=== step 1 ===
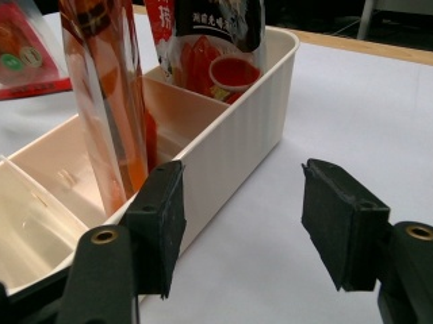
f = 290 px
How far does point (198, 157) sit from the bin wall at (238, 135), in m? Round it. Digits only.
0.04

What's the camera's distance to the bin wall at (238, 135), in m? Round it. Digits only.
0.19

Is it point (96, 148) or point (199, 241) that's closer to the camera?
point (96, 148)

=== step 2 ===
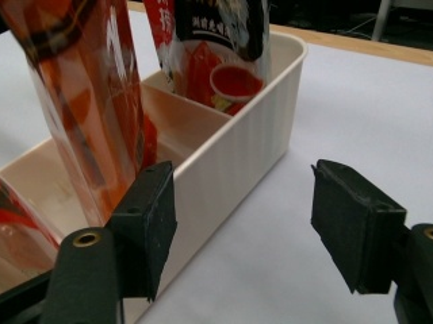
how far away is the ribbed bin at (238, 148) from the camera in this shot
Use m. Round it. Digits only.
0.17

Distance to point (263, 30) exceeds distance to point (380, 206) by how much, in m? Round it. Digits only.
0.08

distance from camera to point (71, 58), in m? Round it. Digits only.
0.08

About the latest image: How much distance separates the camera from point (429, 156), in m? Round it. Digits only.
0.24

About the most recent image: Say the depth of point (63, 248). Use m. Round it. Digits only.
0.06

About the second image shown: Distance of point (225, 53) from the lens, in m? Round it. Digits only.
0.19

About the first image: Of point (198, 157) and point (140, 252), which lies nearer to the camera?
point (140, 252)

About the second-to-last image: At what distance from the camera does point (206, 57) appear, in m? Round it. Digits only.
0.22

